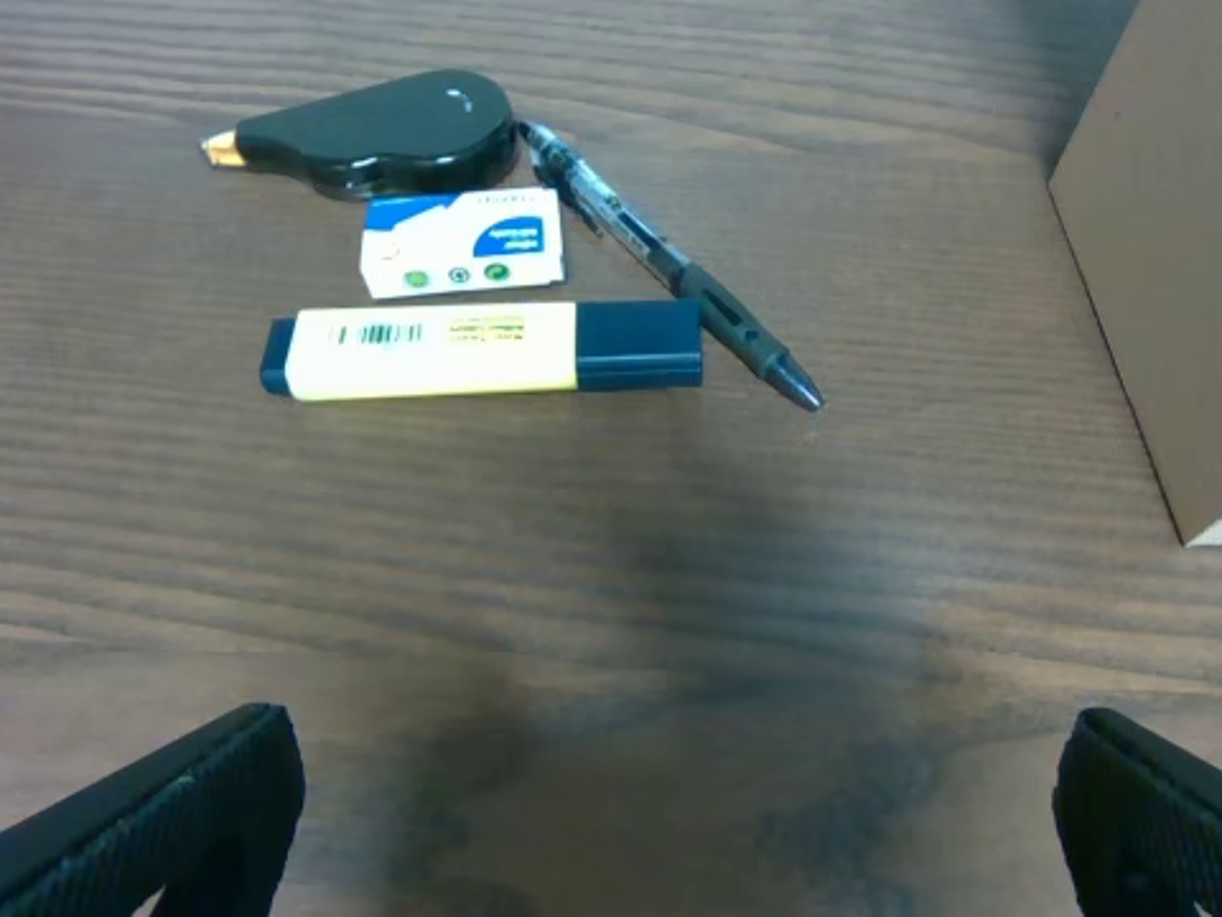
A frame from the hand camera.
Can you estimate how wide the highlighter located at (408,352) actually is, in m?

The highlighter located at (408,352) is approximately 0.025 meters in width.

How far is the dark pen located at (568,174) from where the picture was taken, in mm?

The z-distance from the camera to the dark pen located at (568,174) is 259 millimeters.

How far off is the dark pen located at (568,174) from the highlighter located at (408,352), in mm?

The highlighter located at (408,352) and the dark pen located at (568,174) are 84 millimeters apart.

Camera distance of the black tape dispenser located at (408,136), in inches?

The black tape dispenser located at (408,136) appears at a camera distance of 10.0 inches.

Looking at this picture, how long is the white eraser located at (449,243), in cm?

The estimate for the length of the white eraser located at (449,243) is 5.5 centimeters.

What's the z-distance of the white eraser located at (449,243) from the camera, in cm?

The camera sees the white eraser located at (449,243) at a depth of 23.3 centimeters.

